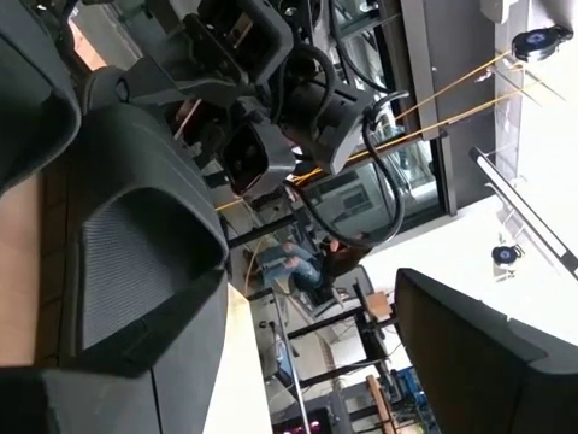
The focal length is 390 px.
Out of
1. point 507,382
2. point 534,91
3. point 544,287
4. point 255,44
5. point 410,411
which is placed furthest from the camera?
point 544,287

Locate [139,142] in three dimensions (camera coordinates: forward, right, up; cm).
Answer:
(21.2, -8.2, 4.1)

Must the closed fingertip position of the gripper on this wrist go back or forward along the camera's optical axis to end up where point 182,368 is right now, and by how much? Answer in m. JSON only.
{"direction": "back", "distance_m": 0.040}

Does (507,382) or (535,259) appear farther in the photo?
(535,259)

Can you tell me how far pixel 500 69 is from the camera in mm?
3918

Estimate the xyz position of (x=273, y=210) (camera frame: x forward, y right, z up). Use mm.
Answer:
(3869, -151, 66)

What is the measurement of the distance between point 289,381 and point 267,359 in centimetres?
25.9

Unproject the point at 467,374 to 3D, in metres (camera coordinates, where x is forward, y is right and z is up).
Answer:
(0.073, 0.033, -0.029)

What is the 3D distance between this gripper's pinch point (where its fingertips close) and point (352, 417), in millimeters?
3378

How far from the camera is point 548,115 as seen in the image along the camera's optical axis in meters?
3.532

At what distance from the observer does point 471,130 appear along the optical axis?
14.933 feet

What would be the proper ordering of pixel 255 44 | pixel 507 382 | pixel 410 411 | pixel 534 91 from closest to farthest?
pixel 507 382
pixel 255 44
pixel 410 411
pixel 534 91

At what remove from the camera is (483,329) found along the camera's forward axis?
0.230 ft

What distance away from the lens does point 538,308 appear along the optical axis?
4879mm

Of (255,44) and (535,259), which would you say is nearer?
(255,44)

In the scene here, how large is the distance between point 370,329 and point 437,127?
253.3 cm

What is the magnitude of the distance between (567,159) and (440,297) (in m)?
4.227

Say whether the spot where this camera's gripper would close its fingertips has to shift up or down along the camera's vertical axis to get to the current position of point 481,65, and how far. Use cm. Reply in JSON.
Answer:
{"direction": "up", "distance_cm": 150.6}

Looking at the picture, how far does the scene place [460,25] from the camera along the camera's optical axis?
11.532 ft

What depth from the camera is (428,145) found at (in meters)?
4.845

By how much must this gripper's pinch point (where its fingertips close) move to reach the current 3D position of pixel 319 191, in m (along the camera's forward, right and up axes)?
(4.778, 0.371, 0.341)

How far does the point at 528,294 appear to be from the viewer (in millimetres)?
5116

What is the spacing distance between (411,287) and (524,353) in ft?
0.113

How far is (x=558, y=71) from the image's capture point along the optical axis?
3.202m

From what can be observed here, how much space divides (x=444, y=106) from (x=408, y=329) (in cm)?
454.6

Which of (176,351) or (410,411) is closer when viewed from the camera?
(176,351)

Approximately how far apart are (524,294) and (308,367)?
330.9 cm
